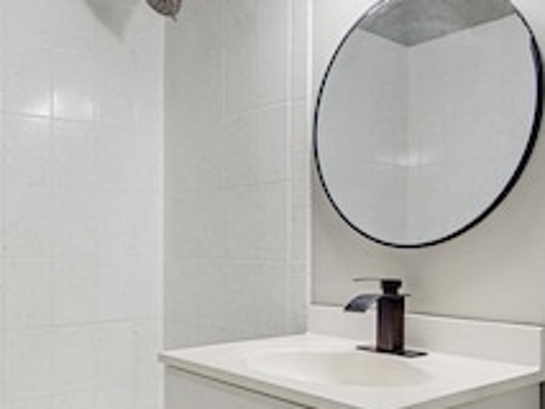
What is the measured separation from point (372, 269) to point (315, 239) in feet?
0.68

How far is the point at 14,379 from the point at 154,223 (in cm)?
72

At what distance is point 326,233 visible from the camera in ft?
5.59

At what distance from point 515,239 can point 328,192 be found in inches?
20.3

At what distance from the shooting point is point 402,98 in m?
1.53

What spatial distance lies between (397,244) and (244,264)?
0.58 meters

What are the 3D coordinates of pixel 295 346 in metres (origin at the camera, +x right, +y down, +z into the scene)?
(0.05, 0.36, 1.53)

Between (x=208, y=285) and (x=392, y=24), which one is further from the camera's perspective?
(x=208, y=285)

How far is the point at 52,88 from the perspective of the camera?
2.05 metres

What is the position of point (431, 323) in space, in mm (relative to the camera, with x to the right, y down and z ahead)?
(355, 273, 1409)

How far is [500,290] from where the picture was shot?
4.32ft

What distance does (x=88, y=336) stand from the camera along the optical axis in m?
2.08

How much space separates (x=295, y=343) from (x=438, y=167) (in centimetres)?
56

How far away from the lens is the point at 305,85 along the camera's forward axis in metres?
1.77

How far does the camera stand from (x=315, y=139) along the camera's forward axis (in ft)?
5.61

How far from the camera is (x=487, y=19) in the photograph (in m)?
1.37

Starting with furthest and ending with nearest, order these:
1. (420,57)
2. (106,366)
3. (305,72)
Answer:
(106,366), (305,72), (420,57)

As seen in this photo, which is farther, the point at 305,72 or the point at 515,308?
the point at 305,72

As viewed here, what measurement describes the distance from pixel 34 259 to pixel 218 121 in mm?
745

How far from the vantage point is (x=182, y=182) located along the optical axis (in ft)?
7.23

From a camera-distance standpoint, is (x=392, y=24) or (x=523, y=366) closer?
(x=523, y=366)

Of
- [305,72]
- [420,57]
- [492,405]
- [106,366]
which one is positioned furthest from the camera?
[106,366]

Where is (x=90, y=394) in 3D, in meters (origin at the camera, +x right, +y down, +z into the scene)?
(-0.62, 0.65, 2.06)
